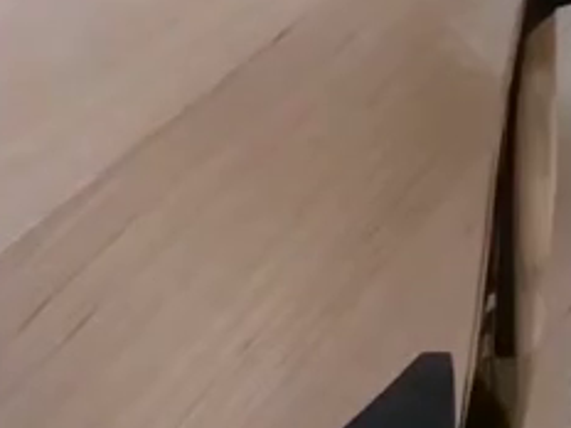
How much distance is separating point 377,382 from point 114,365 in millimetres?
45

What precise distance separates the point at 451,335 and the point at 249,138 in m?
0.054

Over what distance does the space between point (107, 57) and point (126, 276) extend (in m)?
0.042

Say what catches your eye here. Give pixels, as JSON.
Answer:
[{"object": "gold blade", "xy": [508, 264]}]

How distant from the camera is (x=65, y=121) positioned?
0.146 metres

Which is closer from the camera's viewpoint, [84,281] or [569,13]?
[84,281]

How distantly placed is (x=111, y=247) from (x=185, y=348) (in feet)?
0.068

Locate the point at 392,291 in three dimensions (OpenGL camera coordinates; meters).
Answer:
(0.021, -0.015, -0.151)

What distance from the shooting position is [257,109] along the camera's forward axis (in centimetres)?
15.9

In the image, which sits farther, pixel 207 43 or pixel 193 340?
pixel 207 43

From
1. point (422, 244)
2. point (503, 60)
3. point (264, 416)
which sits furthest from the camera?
point (503, 60)

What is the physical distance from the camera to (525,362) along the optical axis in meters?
0.153

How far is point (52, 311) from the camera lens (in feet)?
0.435

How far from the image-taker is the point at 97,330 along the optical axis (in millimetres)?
133

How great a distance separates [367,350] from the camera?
0.145 meters

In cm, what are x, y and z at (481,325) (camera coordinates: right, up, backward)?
(3.9, -2.2, -15.4)

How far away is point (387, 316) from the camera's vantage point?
0.489ft

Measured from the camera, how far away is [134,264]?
139mm
